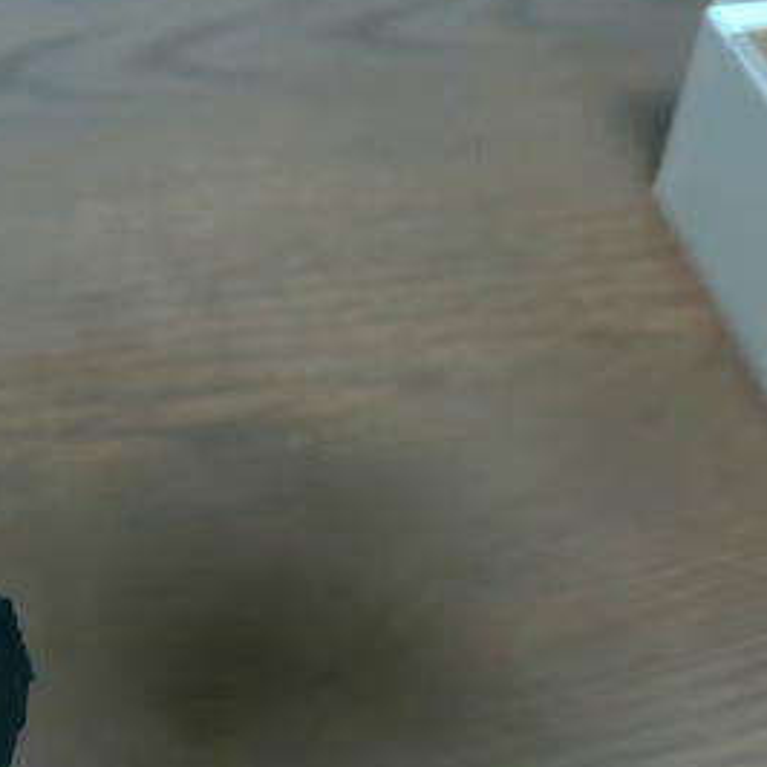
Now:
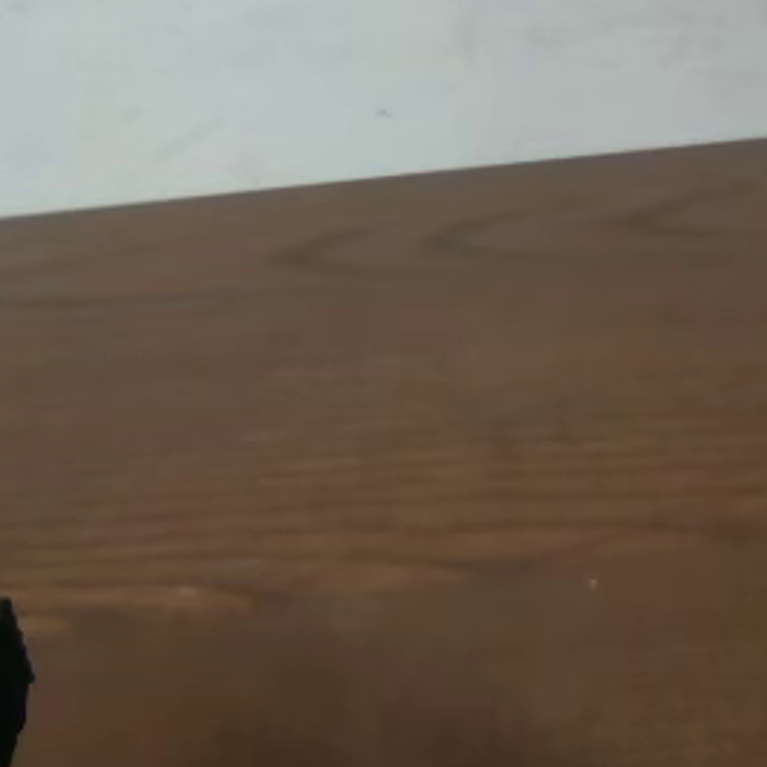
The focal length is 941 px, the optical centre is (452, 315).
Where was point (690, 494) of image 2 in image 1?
[387, 347]
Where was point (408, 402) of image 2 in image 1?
[121, 257]
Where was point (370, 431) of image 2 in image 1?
[83, 292]
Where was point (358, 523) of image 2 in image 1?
[74, 396]
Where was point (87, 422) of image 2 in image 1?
out of view
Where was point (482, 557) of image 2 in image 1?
[195, 424]
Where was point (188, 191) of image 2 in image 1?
out of view
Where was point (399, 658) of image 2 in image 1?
[117, 531]
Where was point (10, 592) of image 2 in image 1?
out of view
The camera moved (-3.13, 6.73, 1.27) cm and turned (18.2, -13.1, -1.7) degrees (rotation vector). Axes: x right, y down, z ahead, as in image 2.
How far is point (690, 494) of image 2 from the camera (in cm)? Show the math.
Match in image 1: (387, 347)
Lens distortion: small
Without the rotation = (387, 347) rotated by (-18.2, 13.1, 1.7) degrees = (603, 665)
Shift in y = 665 - 494 = 171 px
Pixels from centre = 665 - 315 = 350 px
Depth = (focal length * move down - pixels from centre * move ahead) / shift = (941 * 6.73 - 350 * 1.27) / 171 = (6332.93 - 444.5) / 171 = 5888.43 / 171 = 34.4 cm
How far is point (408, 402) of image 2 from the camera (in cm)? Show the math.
Match in image 1: (121, 257)
Lens distortion: small
Without the rotation = (121, 257) rotated by (-18.2, 13.1, 1.7) degrees = (341, 551)
Shift in y = 551 - 402 = 149 px
Pixels from centre = 551 - 315 = 236 px
Depth = (focal length * move down - pixels from centre * move ahead) / shift = (941 * 6.73 - 236 * 1.27) / 149 = (6332.93 - 299.72) / 149 = 6033.21 / 149 = 40.5 cm
